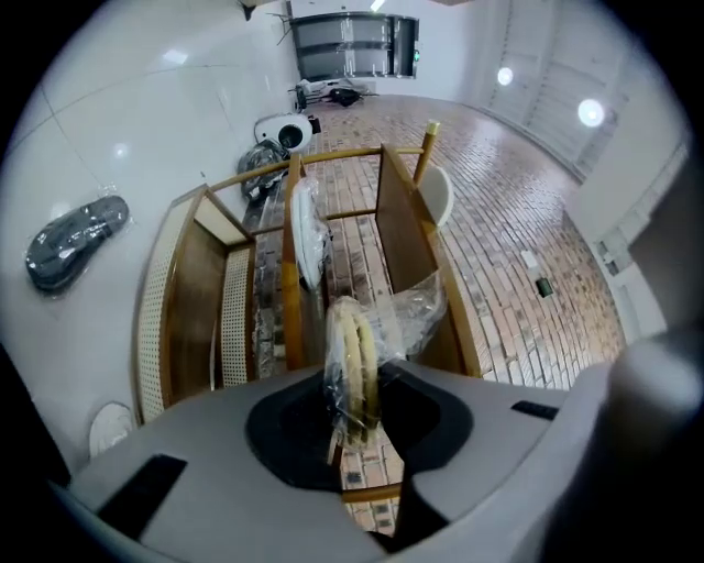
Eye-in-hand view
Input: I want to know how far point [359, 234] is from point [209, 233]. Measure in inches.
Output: About 22.8 in, straight-line.
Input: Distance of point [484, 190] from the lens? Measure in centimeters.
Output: 82.7 cm or so.
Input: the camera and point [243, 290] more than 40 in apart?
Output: no
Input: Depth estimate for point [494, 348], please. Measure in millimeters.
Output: Close to 446 mm.
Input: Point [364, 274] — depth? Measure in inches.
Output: Roughly 23.9 in from the viewpoint.
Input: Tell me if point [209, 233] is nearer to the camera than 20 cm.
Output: no
